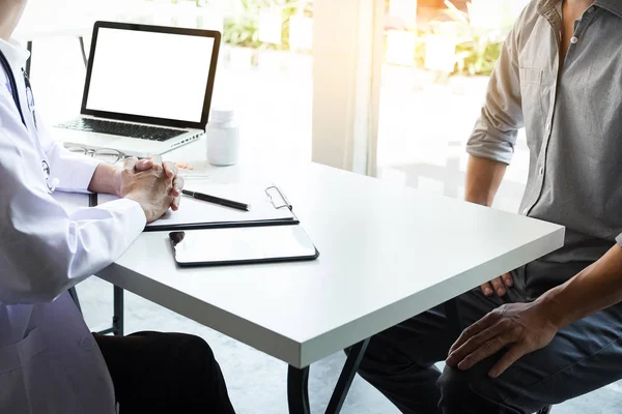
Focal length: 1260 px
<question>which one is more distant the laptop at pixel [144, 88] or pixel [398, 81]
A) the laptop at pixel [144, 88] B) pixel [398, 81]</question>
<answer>B) pixel [398, 81]</answer>
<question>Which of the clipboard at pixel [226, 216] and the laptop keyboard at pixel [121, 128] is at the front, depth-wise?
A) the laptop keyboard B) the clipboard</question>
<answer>B) the clipboard</answer>
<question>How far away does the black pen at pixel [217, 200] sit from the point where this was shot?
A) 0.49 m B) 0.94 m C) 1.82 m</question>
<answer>C) 1.82 m</answer>
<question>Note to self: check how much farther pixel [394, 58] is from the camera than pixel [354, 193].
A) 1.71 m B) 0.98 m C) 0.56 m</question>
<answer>B) 0.98 m</answer>
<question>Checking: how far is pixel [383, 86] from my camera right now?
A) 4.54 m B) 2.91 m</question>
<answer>B) 2.91 m</answer>
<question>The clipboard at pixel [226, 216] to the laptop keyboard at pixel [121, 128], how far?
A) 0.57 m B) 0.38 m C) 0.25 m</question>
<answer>A) 0.57 m</answer>
